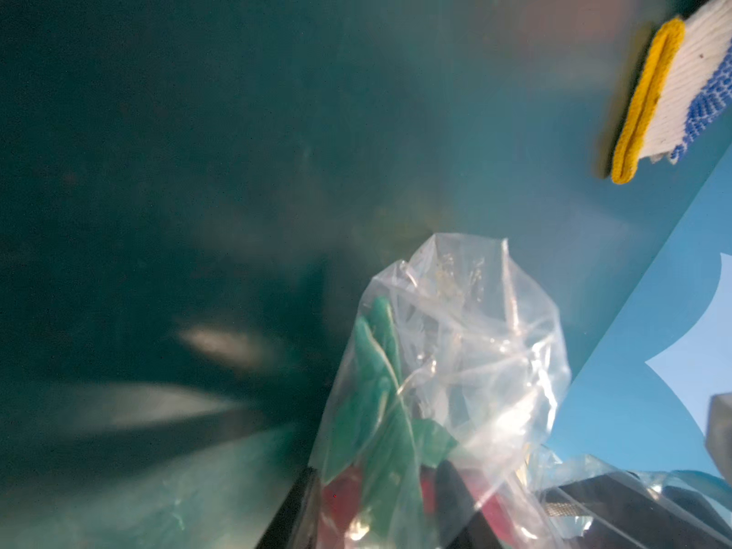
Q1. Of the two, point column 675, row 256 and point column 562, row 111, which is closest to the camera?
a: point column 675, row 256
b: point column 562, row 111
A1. b

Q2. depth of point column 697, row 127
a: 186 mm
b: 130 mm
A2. a

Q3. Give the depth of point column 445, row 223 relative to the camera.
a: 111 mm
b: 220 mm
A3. a

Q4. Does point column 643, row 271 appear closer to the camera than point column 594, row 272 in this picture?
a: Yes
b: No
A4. b

